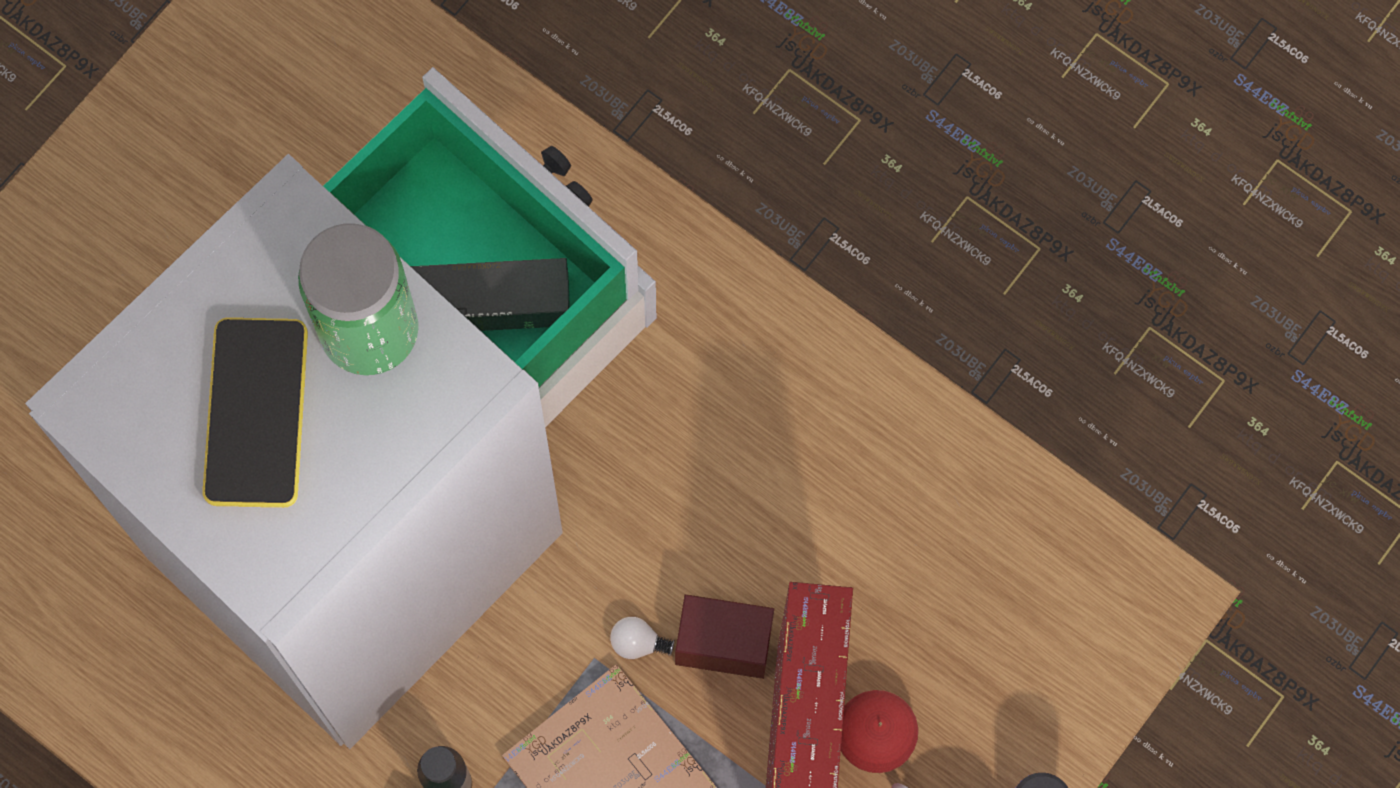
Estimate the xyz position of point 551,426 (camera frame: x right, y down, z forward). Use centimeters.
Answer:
(-14.1, 3.1, 267.8)

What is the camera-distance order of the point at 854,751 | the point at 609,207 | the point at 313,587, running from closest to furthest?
the point at 313,587, the point at 854,751, the point at 609,207

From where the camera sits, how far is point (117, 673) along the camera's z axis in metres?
2.608

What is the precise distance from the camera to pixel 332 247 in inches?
80.25

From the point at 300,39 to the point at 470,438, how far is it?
772 mm

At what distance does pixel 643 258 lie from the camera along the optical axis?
2.725 metres

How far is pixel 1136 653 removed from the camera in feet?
8.603

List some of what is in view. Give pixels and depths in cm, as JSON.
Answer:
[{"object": "block", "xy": [724, 636], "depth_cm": 255.3}, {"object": "jar", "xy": [358, 299], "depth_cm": 202.8}]

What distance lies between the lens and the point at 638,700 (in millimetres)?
2585

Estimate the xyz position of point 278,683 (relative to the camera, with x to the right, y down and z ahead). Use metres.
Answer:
(-0.383, 0.263, 2.561)

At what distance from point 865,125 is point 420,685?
1.206m

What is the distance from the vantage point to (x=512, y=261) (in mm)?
2276

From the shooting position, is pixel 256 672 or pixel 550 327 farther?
pixel 256 672

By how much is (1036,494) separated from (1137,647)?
17.2 cm

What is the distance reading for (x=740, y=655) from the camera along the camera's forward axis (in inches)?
100.32

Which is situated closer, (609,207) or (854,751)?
(854,751)

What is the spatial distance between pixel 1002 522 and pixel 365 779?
64.0 cm

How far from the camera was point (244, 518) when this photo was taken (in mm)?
2134
